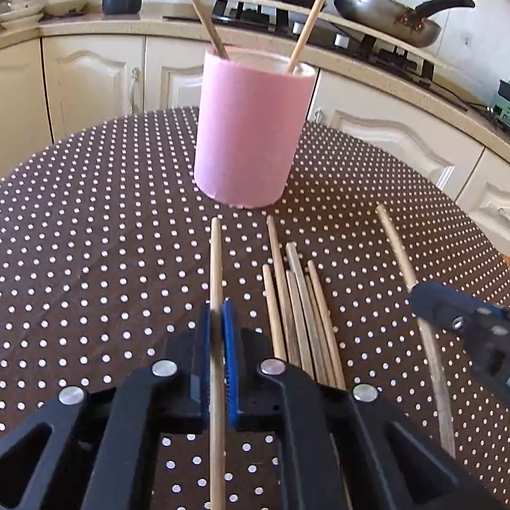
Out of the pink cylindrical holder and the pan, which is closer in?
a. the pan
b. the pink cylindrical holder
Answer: b.
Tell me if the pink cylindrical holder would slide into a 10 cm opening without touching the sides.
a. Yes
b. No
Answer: a.
